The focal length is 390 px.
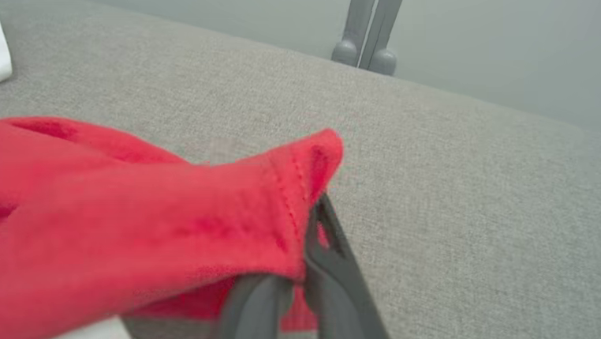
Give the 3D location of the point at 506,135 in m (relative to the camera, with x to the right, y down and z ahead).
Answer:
(0.169, -0.028, 0.325)

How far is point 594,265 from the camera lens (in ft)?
0.797

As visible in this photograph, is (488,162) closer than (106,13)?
Yes

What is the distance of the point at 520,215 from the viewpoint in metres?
0.261

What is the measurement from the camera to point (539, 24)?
1.828 ft

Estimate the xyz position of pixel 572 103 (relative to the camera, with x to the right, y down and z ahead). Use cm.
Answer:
(42.8, -10.3, 62.3)

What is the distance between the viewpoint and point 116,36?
342 millimetres

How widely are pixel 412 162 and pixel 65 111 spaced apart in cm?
24.4

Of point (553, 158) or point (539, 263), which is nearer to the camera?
point (539, 263)

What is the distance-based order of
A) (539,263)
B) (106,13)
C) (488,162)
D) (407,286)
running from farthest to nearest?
1. (106,13)
2. (488,162)
3. (539,263)
4. (407,286)

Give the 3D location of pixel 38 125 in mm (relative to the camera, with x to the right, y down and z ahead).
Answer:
(-157, -26, 226)

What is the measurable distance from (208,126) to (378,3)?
0.435m

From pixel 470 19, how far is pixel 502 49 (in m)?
0.070

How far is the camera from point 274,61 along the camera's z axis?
0.353 m

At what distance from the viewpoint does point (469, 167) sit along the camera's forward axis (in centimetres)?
28.4

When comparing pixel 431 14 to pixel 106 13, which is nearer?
pixel 106 13

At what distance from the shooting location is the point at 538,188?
28.2 centimetres

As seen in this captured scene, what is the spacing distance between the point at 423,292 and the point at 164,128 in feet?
0.628

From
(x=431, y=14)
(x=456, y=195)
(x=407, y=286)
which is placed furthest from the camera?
(x=431, y=14)

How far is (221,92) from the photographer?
0.303 meters

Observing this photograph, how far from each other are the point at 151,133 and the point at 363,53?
48.7cm

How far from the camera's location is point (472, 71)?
0.634m

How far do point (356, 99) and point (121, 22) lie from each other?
239 millimetres
